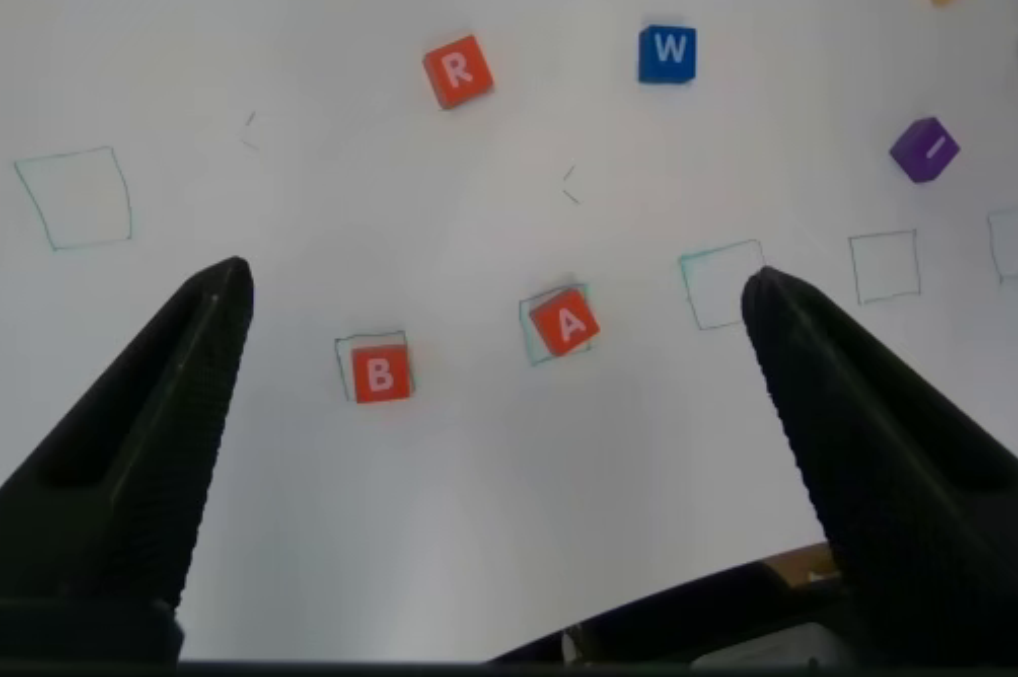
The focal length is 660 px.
Edge to edge, how wide is the block at (457, 67)? Answer: Around 3.2 centimetres
distance camera the block at (457, 67) Answer: Around 36.2 centimetres
